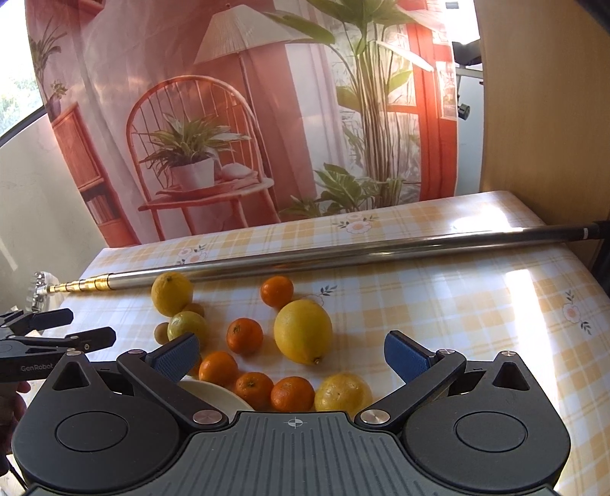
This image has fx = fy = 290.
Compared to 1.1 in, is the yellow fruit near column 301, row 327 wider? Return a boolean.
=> True
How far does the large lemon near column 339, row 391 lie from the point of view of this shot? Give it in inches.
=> 7.7
